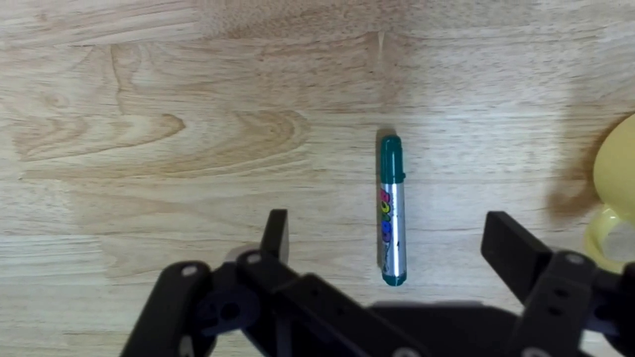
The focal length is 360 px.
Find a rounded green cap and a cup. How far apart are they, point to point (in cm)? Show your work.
Rounded green cap: pixel (391, 154), depth ~ 25.8 cm
Cup: pixel (613, 167), depth ~ 23.9 cm
Difference in the image plane ~ 14.3 cm
Depth difference = 25.8 - 23.9 = 1.9 cm
Total distance = sqrt(difference in the image plane**2 + depth difference**2) = sqrt(14.3**2 + 1.9**2) = 14.4 cm
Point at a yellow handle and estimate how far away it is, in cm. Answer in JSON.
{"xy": [605, 221], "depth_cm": 25.0}
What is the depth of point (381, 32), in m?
0.248
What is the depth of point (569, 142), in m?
0.260
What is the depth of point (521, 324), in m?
0.078
